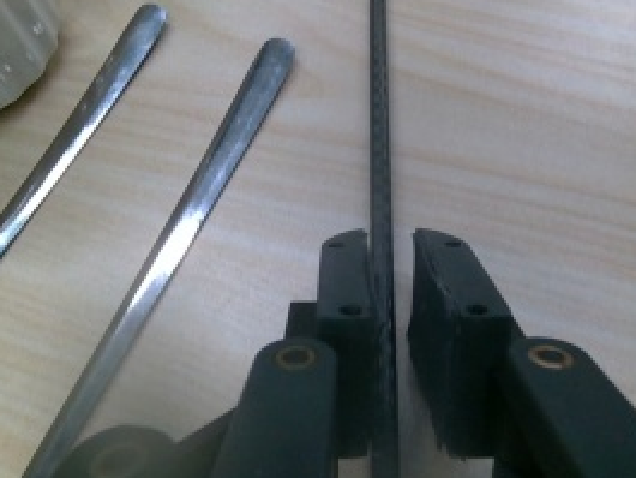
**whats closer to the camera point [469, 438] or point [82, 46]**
Point [469, 438].

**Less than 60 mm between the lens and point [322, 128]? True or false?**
False.

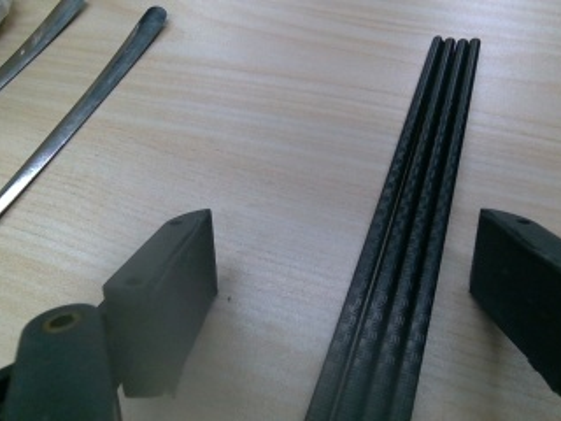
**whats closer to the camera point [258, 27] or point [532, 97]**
Point [532, 97].

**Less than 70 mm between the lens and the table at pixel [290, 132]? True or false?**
False.

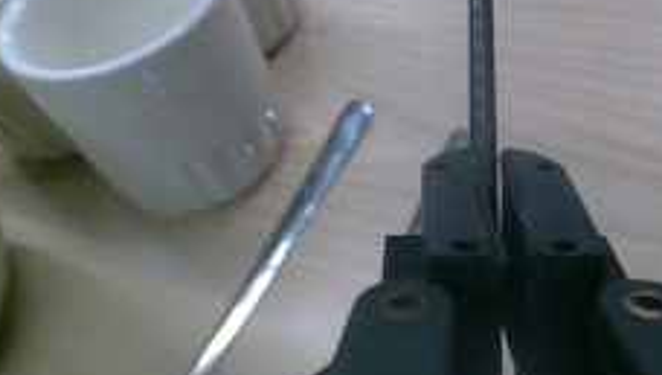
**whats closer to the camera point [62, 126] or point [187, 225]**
Point [62, 126].

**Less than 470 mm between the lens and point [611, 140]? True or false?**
True.

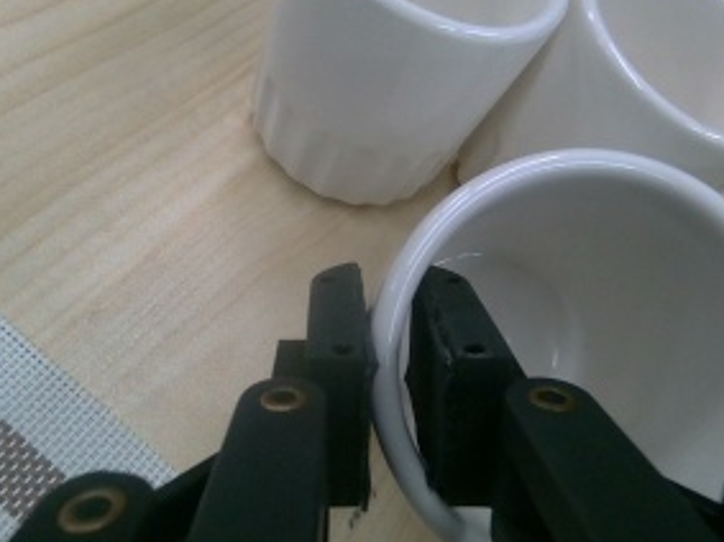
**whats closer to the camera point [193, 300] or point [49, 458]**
Point [49, 458].

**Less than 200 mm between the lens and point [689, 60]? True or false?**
True.

